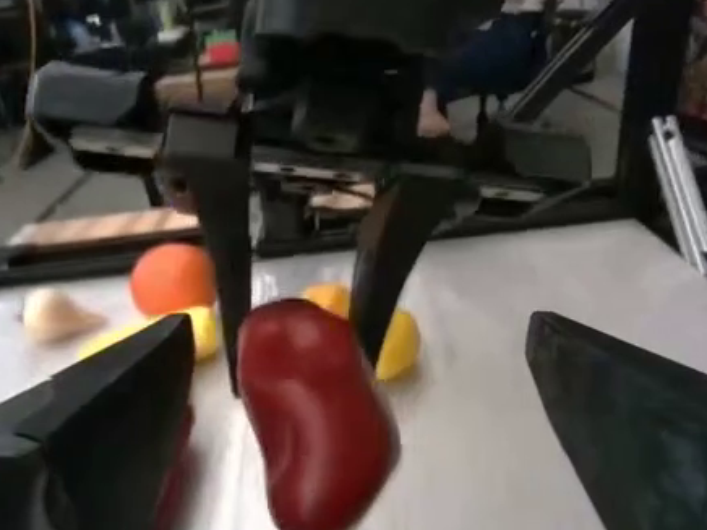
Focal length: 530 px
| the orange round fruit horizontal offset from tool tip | Left 13.0 cm. |
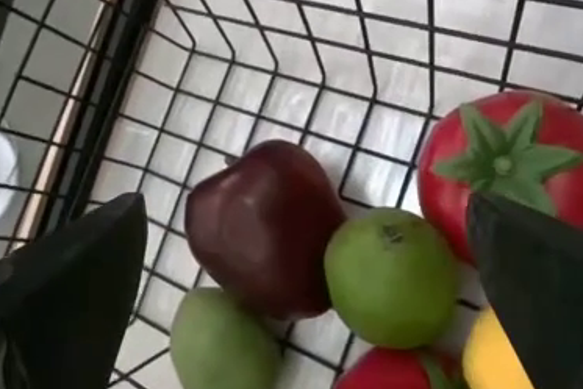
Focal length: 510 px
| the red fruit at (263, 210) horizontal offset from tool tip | Left 0.9 cm. |
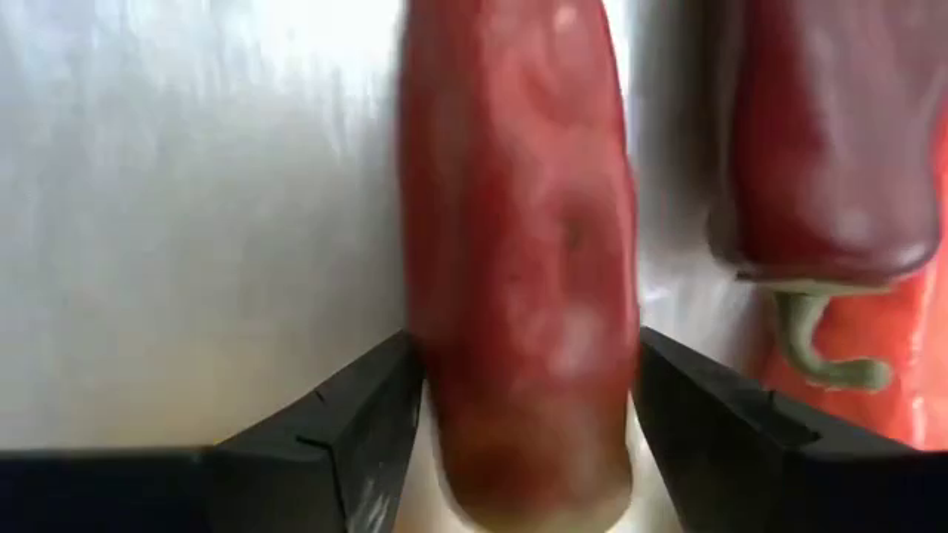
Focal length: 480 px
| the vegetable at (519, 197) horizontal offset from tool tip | Left 0.4 cm. |
